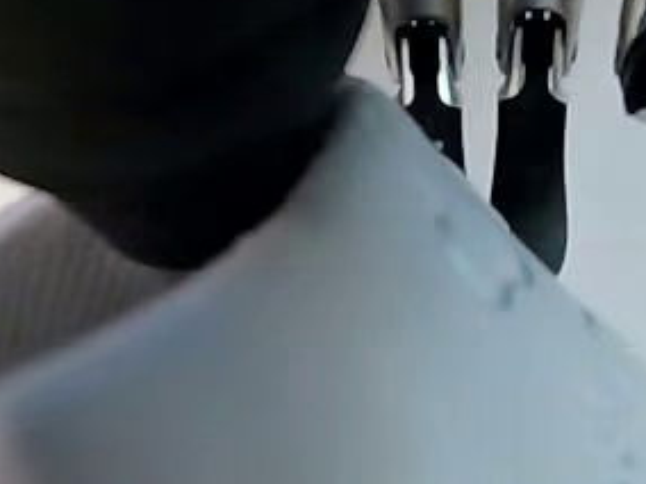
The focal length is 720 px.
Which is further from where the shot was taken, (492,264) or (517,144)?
(517,144)

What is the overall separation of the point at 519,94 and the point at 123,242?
0.298ft

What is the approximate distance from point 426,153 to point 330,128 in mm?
16

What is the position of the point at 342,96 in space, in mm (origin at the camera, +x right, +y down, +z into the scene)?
(2, -17, 81)

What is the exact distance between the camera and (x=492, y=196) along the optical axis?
0.14m

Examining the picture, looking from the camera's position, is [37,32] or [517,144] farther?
[517,144]

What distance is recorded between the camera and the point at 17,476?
6.8 cm

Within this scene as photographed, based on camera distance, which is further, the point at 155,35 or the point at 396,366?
the point at 396,366

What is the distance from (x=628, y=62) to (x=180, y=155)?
85 millimetres

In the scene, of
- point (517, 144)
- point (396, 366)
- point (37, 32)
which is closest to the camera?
point (37, 32)

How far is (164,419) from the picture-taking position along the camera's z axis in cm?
7.1

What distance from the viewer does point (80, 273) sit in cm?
8.4

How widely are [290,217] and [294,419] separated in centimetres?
2.1

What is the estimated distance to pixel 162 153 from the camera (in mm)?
67

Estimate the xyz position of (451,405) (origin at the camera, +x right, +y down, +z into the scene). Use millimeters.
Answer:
(14, 18, 79)

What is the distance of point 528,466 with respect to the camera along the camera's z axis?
0.08 m

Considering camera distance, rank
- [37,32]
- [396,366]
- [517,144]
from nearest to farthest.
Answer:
1. [37,32]
2. [396,366]
3. [517,144]

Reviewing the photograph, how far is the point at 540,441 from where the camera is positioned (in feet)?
0.28

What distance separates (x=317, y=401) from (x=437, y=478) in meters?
0.02

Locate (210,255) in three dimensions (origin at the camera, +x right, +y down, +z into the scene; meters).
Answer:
(-0.012, 0.001, 0.079)

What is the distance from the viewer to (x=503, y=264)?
0.09 metres

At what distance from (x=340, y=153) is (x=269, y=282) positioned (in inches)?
0.65

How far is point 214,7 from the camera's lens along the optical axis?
5.6cm
